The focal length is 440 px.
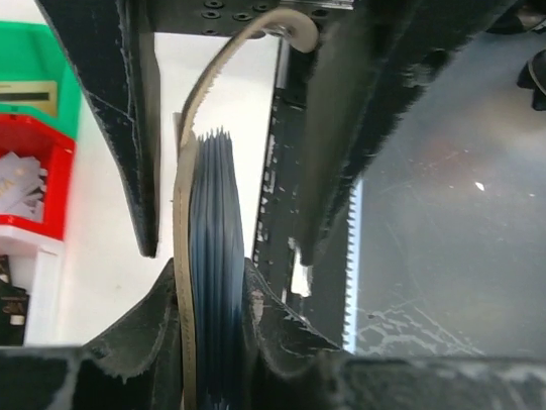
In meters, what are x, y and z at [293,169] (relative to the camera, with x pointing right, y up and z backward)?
(0.024, 0.046, -0.574)

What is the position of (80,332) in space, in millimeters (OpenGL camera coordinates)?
(-203, -135, -436)

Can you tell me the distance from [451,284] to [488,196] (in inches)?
5.85

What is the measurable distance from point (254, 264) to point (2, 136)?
31.7 centimetres

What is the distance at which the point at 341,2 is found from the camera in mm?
143

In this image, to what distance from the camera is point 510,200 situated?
0.644 m

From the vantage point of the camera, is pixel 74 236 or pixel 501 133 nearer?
pixel 74 236

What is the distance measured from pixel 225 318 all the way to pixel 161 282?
2.5 centimetres

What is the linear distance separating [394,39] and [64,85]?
1.595 ft

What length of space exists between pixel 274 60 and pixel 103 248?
35.9 cm

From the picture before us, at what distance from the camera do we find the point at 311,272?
0.526 m

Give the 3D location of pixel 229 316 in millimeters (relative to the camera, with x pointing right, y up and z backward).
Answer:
(-10, -26, -101)

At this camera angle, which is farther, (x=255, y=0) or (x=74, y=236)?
(x=74, y=236)

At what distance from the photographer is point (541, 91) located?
0.692 metres

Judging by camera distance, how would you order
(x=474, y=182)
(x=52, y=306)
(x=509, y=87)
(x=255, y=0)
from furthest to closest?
(x=509, y=87), (x=474, y=182), (x=52, y=306), (x=255, y=0)

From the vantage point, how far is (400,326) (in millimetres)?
531

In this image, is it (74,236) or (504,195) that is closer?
(74,236)

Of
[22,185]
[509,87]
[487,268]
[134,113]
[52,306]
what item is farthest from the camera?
[509,87]

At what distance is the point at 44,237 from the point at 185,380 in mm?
390

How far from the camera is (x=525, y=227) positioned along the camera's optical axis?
633 millimetres

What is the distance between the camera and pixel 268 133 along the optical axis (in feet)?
1.924

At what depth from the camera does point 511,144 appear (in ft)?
2.240

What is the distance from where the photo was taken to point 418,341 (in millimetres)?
530
